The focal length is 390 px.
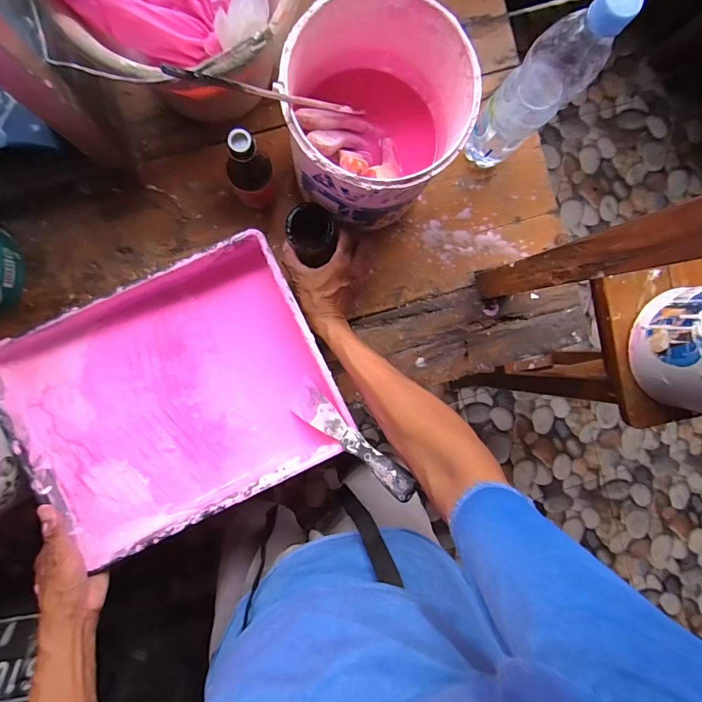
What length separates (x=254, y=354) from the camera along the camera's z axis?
1.625 ft

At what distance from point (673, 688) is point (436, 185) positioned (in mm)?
517

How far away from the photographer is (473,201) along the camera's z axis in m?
0.54

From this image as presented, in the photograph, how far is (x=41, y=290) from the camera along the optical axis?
49.1 cm

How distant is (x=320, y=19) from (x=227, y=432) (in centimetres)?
45.1

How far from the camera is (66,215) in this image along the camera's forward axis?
49.1 centimetres

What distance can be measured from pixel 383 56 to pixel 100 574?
0.67m

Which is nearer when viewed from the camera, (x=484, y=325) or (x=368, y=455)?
(x=368, y=455)

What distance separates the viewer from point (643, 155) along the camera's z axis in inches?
53.08

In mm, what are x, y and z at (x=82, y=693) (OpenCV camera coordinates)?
(-249, 316, 360)

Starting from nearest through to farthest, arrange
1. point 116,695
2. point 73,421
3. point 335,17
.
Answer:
point 335,17 → point 73,421 → point 116,695

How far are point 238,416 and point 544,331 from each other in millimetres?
439

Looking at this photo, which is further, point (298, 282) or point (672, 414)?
point (672, 414)

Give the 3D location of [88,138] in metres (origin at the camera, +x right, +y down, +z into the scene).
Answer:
(-0.279, -0.227, 0.390)

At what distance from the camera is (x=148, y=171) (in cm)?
49.6

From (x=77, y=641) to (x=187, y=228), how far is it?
0.47 meters

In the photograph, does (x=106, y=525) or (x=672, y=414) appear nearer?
(x=106, y=525)

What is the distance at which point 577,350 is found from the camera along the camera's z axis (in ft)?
3.92

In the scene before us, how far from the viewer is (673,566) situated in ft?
4.81

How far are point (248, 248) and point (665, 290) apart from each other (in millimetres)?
603

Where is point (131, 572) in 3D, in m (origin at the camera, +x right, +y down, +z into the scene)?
(-0.625, 0.626, 1.097)

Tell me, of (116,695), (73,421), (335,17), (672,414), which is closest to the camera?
(335,17)

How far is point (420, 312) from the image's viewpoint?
54.3 cm
